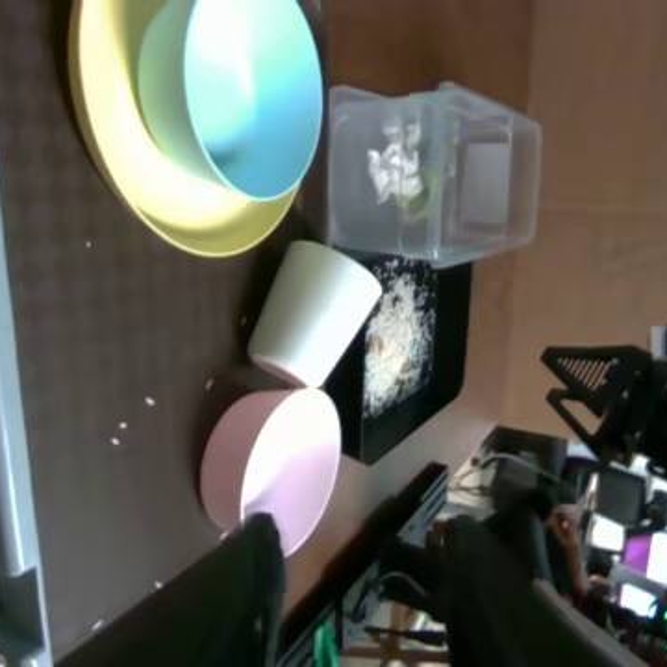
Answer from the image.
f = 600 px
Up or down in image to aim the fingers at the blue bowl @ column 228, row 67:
Up.
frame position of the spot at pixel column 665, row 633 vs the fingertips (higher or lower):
Lower.
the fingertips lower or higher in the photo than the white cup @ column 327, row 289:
Lower.
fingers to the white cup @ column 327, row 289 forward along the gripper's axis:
30.8 cm.
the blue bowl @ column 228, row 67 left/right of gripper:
Left.
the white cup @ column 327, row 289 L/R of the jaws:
Left.
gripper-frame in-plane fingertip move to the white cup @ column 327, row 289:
1.8 cm left / 8.0 cm down.
